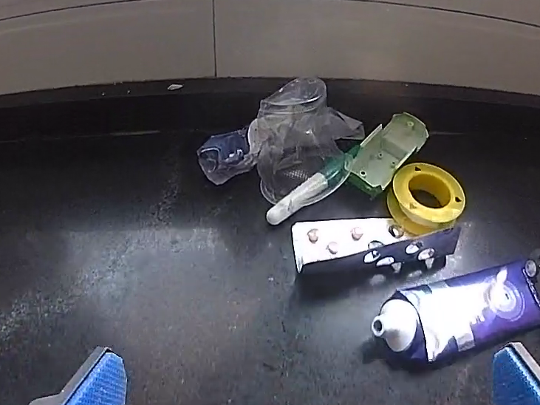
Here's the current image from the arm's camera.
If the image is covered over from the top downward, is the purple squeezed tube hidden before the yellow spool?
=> no
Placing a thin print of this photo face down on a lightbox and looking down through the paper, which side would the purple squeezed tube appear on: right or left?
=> left
